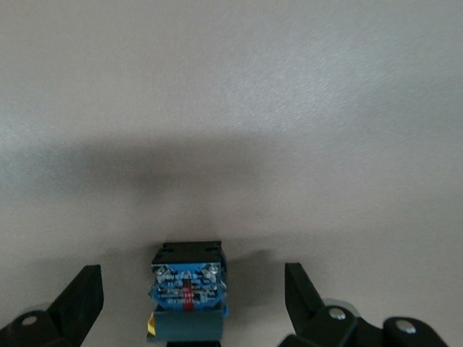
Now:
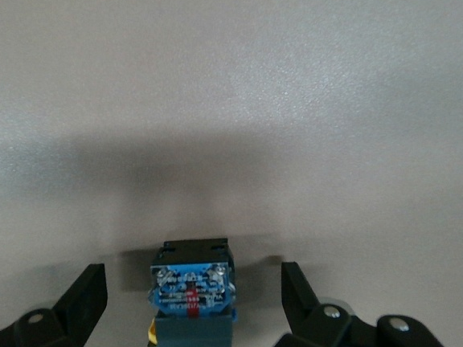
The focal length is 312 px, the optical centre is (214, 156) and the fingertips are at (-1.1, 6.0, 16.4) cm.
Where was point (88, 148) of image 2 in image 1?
[96, 156]
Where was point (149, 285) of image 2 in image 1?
[150, 281]
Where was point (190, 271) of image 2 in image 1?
[186, 269]
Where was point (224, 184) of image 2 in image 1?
[220, 191]
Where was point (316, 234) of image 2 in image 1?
[312, 233]
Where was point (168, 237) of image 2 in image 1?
[167, 238]
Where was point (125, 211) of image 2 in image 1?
[129, 214]
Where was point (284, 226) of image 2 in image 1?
[278, 225]
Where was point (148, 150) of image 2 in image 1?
[150, 160]
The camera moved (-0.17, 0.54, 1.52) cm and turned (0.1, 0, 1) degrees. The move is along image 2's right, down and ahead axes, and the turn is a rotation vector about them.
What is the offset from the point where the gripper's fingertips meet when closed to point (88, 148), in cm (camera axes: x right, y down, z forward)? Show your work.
Same point in image 1: (96, 156)
Lens distortion: small
Corrected for the turn = (96, 156) rotated by (-0.1, 0, -1) degrees = (96, 159)
Disparity in y = 159 - 148 = 11 px
Pixels from centre = 159 - 156 = 3 px
Depth = (focal length * move down - pixels from centre * move ahead) / disparity = (312 * 0.54 - 3 * 1.52) / 11 = (168.48 - 4.56) / 11 = 163.92 / 11 = 14.9 cm
Right of the camera = (x - centre x) * depth / focal length = (88 - 214) * 14.9 / 312 = -6.0 cm
Down from the camera = (y - centre y) * depth / focal length = (148 - 156) * 14.9 / 312 = -0.4 cm
From the fingertips = (right, down, depth) - fingertips = (-6.0, -0.4, 14.9) - (-1.1, 6.0, 16.4) = (-4.9, -6.4, -1.5) cm
Between the fingers? no
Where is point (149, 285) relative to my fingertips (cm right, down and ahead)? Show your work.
Same point in image 1: (150, 281)
Lens distortion: small
Corrected for the turn = (150, 281) rotated by (-0.1, 0, -1) degrees = (152, 283)
Disparity in x = 152 - 149 = 3 px, too small to triangulate
Depth ~ 15.2 cm
Right of the camera = (x - centre x) * depth / focal length = (149 - 214) * 15.2 / 312 = -3.2 cm
Down from the camera = (y - centre y) * depth / focal length = (285 - 156) * 15.2 / 312 = 6.3 cm
From the fingertips = (right, down, depth) - fingertips = (-3.2, 6.3, 15.2) - (-1.1, 6.0, 16.4) = (-2.1, 0.3, -1.2) cm
Between the fingers? maybe
